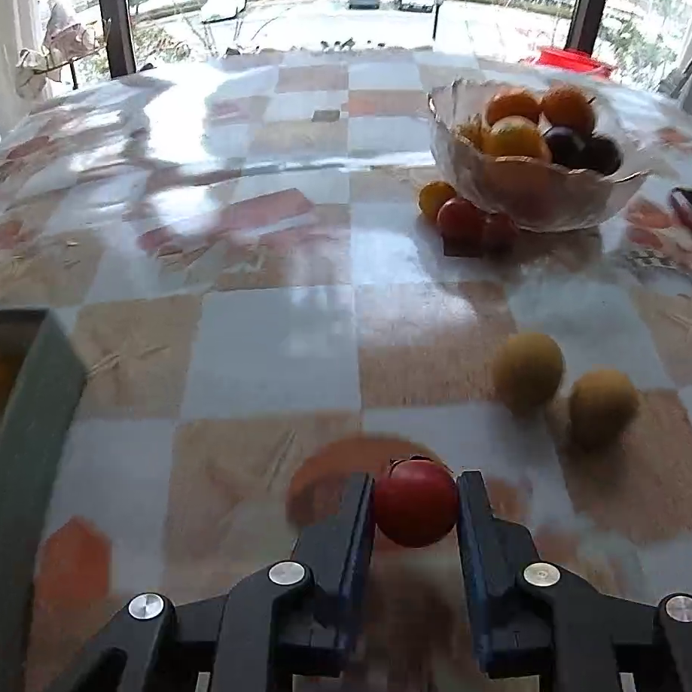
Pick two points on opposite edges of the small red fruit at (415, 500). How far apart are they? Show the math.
Real span ≈ 2.3 cm
Endpoints: (409, 458), (422, 547)
Span in pixels = √((422 - 409)² + (547 - 458)²) = 90 px
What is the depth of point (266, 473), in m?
0.139
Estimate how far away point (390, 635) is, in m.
0.112
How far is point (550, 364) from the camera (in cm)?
14.9
